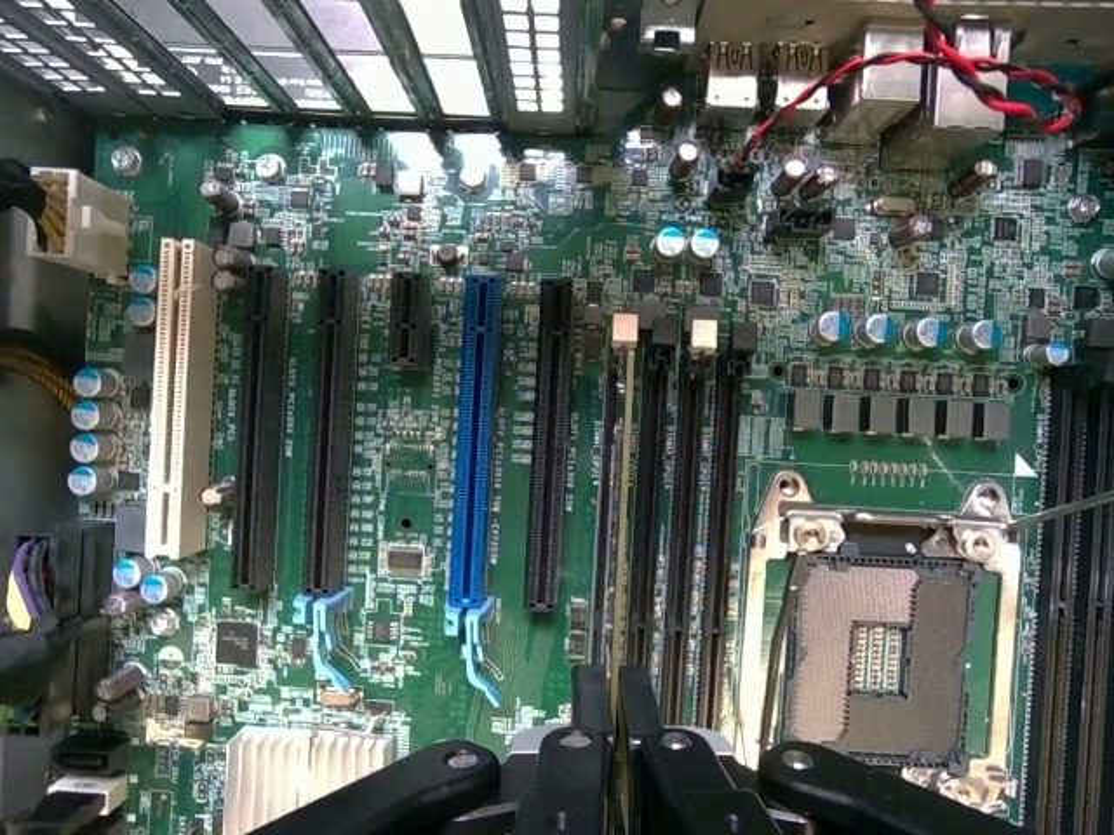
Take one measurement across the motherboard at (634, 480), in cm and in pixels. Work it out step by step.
Actual size: about 27.2 cm
Edges: (72, 478), (1043, 482)
Size in the image = sqrt((1043 - 72)^2 + (482 - 478)^2) = 971 px
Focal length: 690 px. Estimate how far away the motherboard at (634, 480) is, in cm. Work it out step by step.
Depth = focal length * actual size / size in the image = 690 * 27.2 / 971 = 19.3 cm
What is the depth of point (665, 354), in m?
0.181
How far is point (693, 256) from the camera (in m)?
0.188
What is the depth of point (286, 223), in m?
0.196
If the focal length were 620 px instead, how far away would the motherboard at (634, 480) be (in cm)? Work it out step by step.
Depth = focal length * actual size / size in the image = 620 * 27.2 / 971 = 17.4 cm
